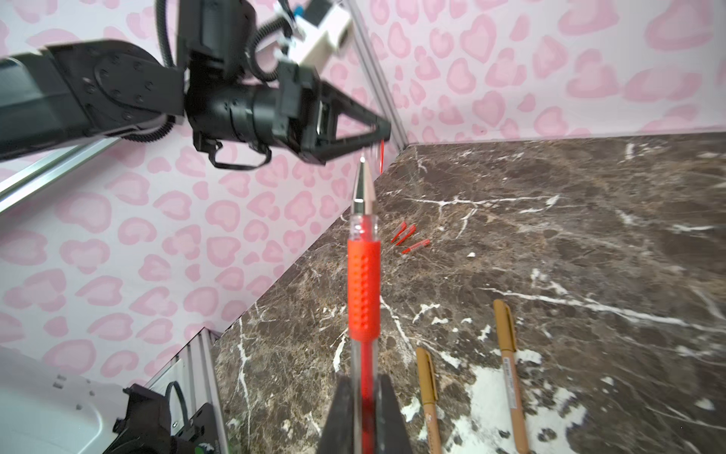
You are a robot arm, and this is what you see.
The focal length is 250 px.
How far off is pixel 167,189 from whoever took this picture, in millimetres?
524
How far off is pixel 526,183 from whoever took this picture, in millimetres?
432
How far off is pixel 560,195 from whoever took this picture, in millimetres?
383
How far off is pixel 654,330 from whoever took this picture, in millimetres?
232
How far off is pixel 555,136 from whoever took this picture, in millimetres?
504
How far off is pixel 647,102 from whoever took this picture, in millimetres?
389
